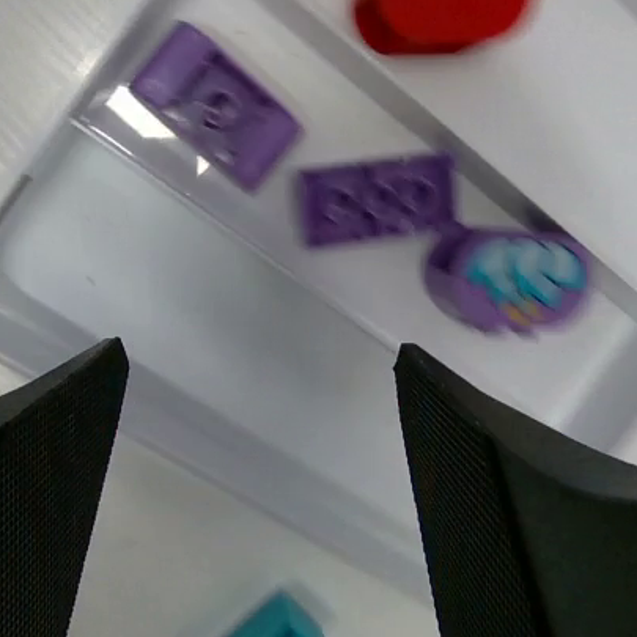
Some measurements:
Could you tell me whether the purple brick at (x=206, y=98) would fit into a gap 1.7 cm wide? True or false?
false

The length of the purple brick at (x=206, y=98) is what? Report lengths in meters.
about 0.058 m

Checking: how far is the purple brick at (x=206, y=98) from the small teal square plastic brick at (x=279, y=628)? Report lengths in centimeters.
about 22.8 cm

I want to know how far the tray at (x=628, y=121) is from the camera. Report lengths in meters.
about 0.276 m

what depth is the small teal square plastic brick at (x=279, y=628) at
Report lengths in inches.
about 10.7 in

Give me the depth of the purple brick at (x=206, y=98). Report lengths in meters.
about 0.226 m

